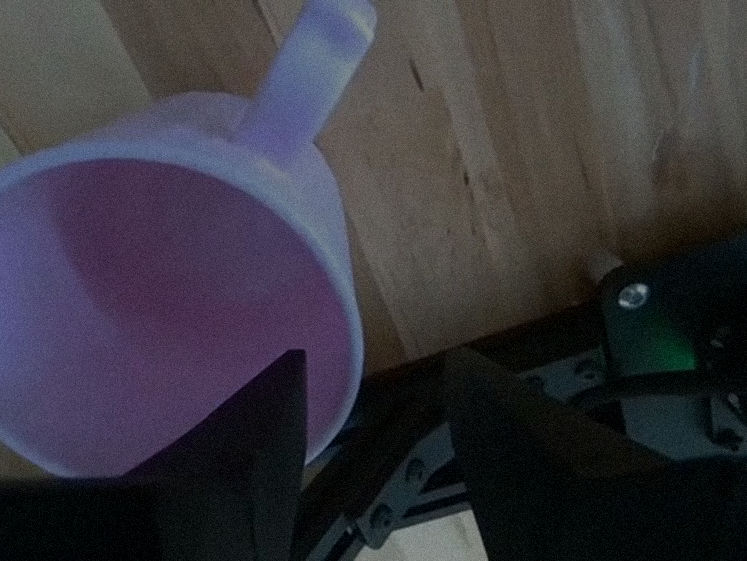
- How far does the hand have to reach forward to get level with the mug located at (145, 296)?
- 2.5 inches
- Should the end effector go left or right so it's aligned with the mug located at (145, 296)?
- left
